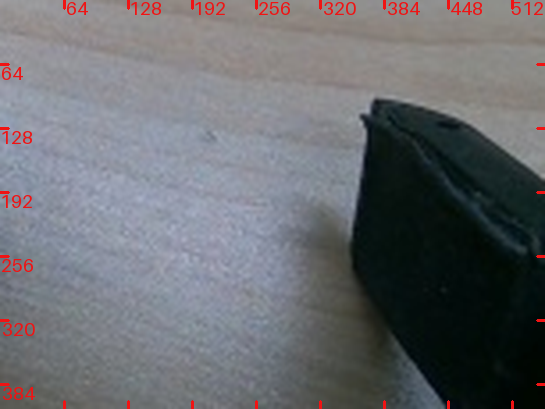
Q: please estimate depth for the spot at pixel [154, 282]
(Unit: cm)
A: 10.8
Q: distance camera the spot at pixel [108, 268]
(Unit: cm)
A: 10.7
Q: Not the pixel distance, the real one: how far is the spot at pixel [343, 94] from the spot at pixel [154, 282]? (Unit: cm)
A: 4.4
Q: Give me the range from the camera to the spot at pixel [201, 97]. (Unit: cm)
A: 12.1
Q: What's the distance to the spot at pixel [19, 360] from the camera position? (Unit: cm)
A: 9.9
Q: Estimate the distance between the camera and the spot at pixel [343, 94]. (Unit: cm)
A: 12.7
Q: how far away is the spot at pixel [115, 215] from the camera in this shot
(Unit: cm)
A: 11.0
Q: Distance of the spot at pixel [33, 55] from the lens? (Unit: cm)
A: 11.7
